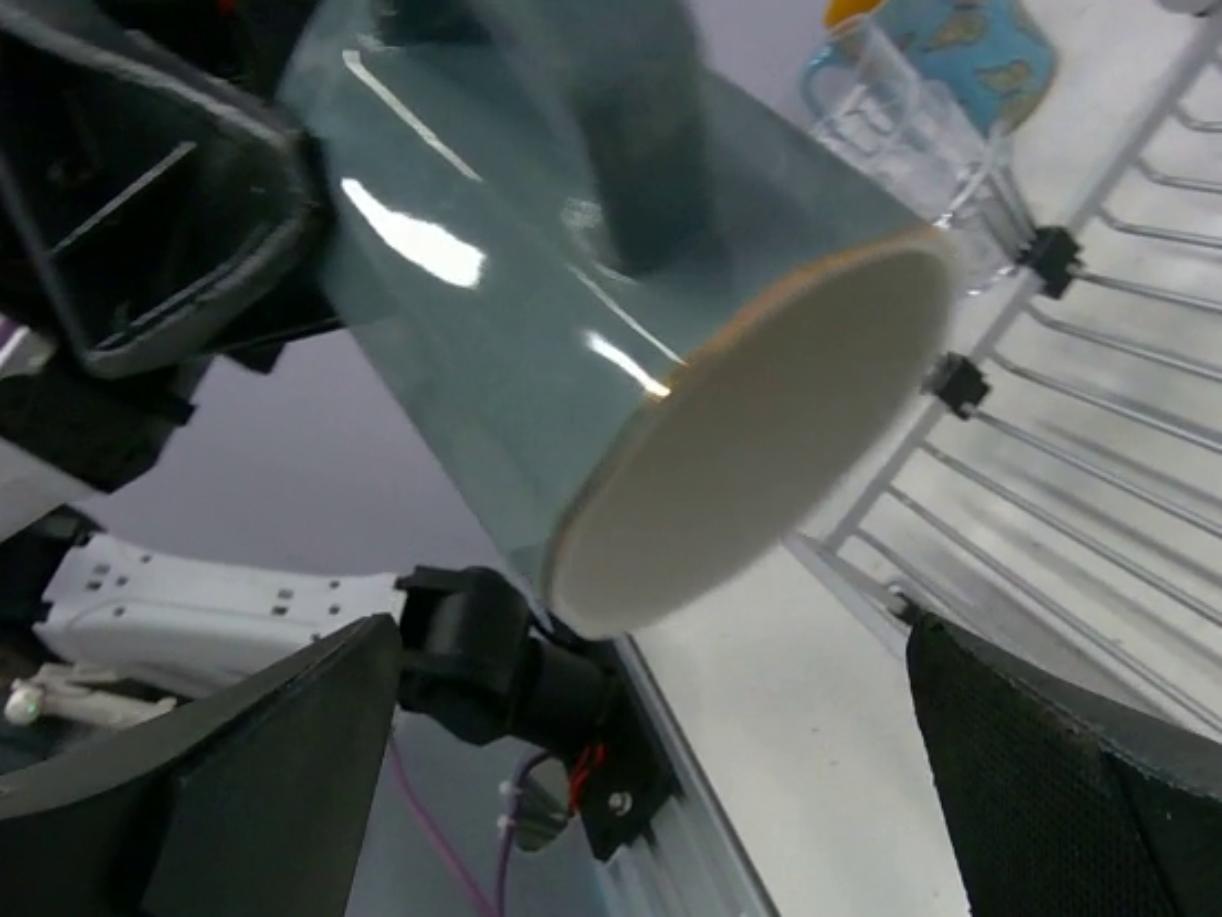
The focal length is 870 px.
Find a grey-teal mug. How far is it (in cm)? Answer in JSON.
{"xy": [641, 312], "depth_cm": 9.5}
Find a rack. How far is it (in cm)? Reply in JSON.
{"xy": [1128, 513], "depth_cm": 34.6}
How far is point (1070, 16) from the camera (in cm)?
51.5
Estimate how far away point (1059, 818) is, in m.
0.093
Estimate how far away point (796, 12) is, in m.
0.693
